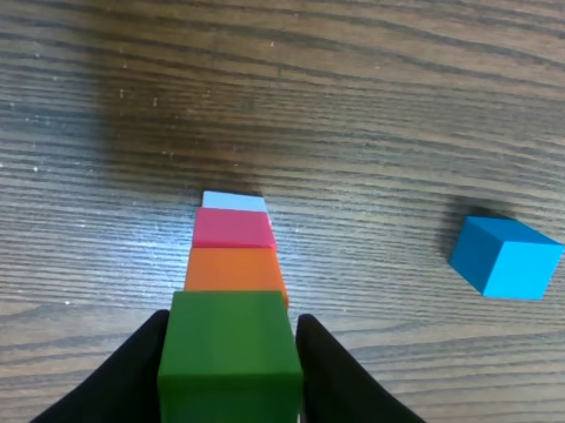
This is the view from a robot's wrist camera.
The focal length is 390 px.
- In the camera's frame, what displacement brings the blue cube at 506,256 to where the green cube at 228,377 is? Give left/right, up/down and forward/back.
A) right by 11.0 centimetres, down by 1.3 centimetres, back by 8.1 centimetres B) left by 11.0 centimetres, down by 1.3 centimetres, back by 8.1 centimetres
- B)
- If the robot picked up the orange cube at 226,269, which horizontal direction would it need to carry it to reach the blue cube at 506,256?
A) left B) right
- B)
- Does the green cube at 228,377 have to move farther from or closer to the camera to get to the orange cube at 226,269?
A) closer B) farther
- B)
